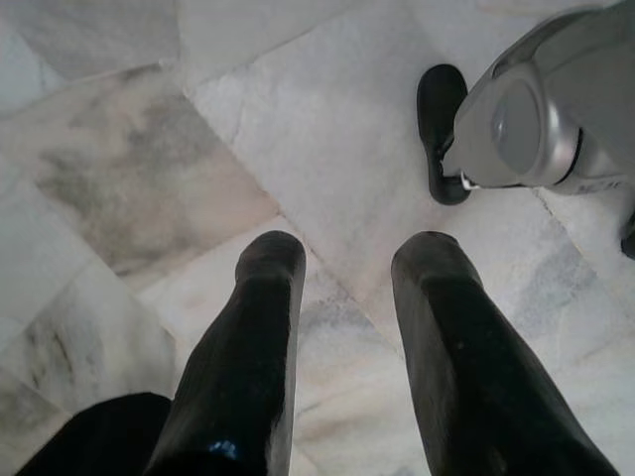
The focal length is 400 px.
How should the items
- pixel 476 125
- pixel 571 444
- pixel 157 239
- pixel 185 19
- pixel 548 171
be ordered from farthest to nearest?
pixel 157 239, pixel 185 19, pixel 476 125, pixel 548 171, pixel 571 444

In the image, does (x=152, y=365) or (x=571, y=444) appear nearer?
(x=571, y=444)

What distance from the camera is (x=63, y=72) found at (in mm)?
570

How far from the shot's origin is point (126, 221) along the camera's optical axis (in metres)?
0.626

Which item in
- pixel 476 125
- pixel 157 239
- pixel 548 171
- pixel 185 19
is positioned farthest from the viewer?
pixel 157 239

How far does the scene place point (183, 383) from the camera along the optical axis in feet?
0.243

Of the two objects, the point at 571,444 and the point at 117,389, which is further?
the point at 117,389

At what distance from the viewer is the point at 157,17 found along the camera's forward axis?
0.532 metres

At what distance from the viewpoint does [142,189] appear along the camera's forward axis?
60.7 centimetres

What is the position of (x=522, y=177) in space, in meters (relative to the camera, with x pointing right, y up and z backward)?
(0.124, 0.038, -0.238)

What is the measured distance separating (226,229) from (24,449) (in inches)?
28.27

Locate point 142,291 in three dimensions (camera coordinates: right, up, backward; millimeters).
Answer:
(-290, -85, -656)

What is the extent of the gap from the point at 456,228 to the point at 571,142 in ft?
1.316

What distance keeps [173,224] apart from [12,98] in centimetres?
30.7

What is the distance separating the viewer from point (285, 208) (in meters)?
0.592

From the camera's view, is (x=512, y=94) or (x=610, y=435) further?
(x=610, y=435)

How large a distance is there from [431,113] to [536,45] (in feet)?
1.044

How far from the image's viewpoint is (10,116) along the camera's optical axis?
0.605m

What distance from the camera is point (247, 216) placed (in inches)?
23.59

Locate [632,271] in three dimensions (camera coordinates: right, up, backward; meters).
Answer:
(0.471, -0.047, -0.583)

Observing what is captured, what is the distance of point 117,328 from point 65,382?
186 mm

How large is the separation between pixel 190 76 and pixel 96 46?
142 millimetres

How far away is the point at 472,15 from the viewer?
500 millimetres
